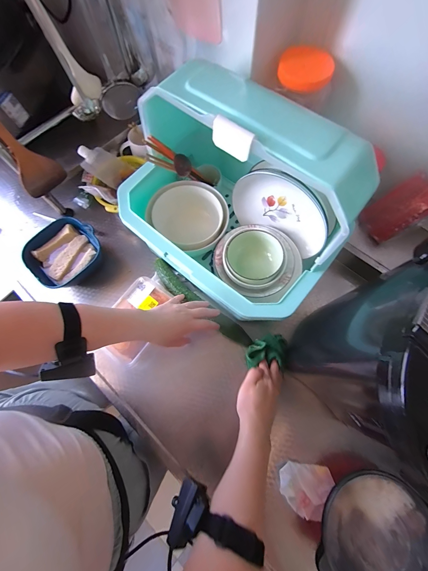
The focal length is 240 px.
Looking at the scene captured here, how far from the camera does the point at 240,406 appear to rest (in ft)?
1.29

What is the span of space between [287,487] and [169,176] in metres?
0.65

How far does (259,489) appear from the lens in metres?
0.31

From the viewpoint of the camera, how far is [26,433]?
30.7 cm

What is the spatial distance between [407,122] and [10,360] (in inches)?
28.43

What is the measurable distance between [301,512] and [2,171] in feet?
3.78

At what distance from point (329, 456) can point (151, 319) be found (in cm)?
46.6

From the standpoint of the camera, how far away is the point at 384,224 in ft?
1.71

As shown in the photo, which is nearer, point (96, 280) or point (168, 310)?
point (168, 310)

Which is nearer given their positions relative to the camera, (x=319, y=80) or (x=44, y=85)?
(x=319, y=80)

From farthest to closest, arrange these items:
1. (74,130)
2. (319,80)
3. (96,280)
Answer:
1. (74,130)
2. (96,280)
3. (319,80)

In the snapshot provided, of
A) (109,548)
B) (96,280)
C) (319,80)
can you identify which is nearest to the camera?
(109,548)

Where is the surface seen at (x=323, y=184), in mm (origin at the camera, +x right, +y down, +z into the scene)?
(130, -120, 285)

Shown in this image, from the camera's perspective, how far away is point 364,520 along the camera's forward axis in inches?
15.40

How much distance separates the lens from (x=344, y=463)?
47.8cm

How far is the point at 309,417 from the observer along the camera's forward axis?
56.0 cm

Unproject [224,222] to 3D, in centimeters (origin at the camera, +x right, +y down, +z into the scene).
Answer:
(2.3, -13.8, 51.9)

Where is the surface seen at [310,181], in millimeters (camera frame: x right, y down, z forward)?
(118, -127, 290)

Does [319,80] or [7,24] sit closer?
[319,80]

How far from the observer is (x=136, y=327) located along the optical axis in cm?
38.9

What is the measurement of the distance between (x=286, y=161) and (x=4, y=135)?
1.730ft

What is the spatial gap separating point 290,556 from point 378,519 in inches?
7.07

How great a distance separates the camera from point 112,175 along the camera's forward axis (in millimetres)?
636
